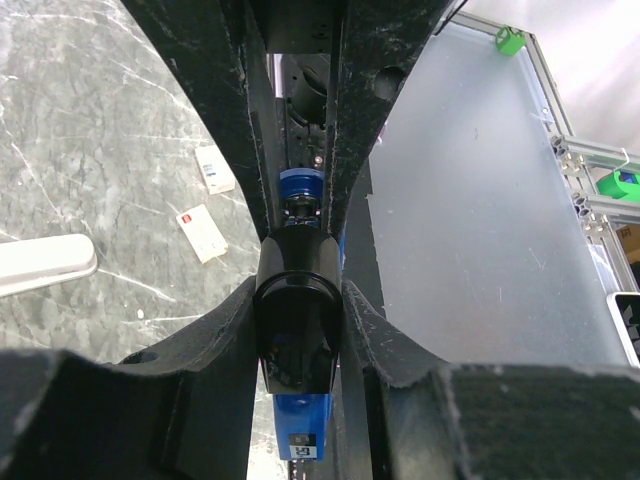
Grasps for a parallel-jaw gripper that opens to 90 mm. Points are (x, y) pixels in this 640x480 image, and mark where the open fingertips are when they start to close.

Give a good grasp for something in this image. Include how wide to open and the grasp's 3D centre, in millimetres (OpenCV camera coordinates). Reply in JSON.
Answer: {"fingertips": [[177, 246], [223, 226]], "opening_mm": 52, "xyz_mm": [-121, -7, 403]}

